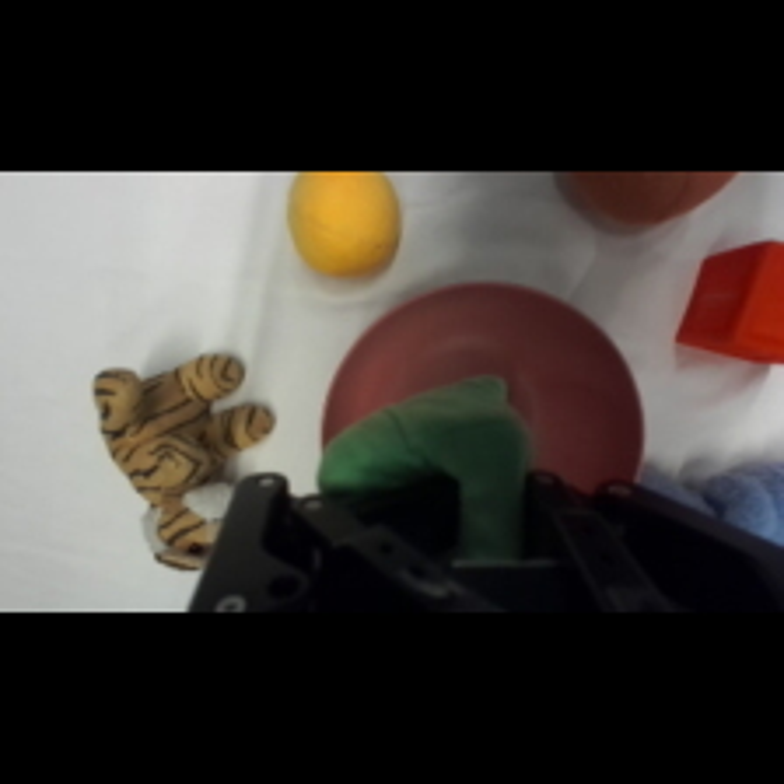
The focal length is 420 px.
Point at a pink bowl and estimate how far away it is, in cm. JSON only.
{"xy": [526, 358], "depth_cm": 27.5}
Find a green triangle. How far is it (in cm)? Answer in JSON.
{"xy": [435, 453], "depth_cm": 12.6}
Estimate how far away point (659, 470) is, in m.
0.297
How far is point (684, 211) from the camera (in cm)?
22.8
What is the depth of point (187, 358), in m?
0.305
